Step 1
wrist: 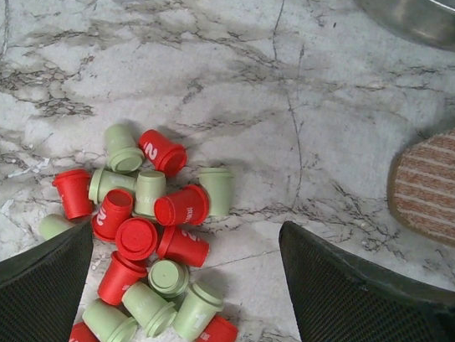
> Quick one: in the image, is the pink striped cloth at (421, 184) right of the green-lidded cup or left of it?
Right
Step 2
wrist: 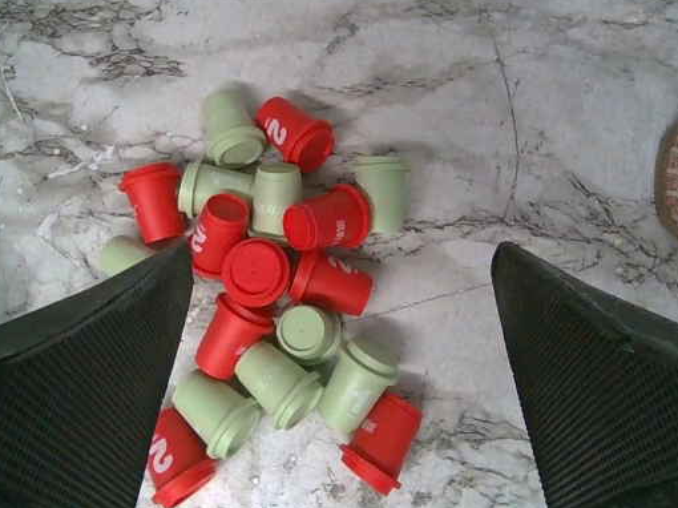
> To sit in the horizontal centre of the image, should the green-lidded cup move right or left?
Right
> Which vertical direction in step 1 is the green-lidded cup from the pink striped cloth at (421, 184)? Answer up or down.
Down
